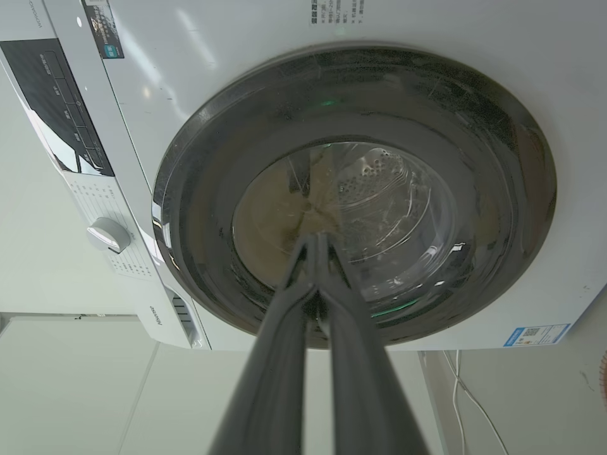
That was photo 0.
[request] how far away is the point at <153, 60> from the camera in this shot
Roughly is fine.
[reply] The camera sees the point at <153, 60> at a depth of 31 centimetres.
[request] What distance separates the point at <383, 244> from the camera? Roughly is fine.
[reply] The point at <383, 244> has a depth from the camera of 52 centimetres.
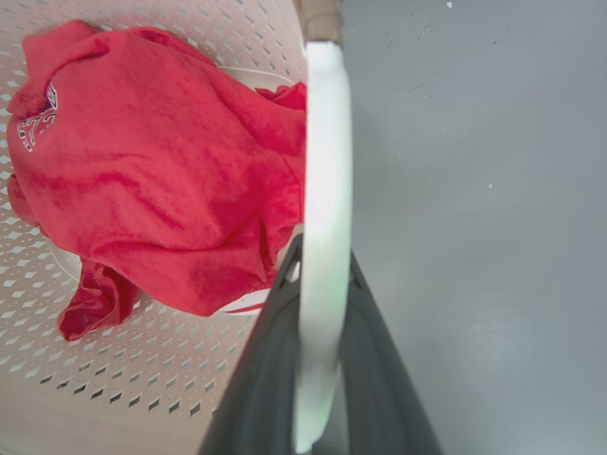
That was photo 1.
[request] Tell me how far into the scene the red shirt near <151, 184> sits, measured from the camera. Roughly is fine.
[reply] From the lens, the red shirt near <151, 184> is about 20 centimetres away.
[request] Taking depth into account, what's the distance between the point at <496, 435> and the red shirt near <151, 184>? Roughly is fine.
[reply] The estimated distance from the red shirt near <151, 184> to the point at <496, 435> is 39 centimetres.
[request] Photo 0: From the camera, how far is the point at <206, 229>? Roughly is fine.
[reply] The point at <206, 229> has a depth from the camera of 40 centimetres.
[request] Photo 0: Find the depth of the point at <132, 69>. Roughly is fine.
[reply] The estimated depth of the point at <132, 69> from the camera is 32 centimetres.
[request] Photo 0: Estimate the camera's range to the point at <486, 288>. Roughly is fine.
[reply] The camera is separated from the point at <486, 288> by 47 centimetres.
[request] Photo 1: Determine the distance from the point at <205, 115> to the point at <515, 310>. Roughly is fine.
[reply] The 3D distance between the point at <205, 115> and the point at <515, 310> comes to 32 centimetres.
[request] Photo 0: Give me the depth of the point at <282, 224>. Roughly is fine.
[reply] The camera depth at the point at <282, 224> is 47 centimetres.
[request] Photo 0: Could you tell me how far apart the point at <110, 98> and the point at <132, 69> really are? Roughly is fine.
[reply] Straight-line distance, the point at <110, 98> to the point at <132, 69>: 5 centimetres.
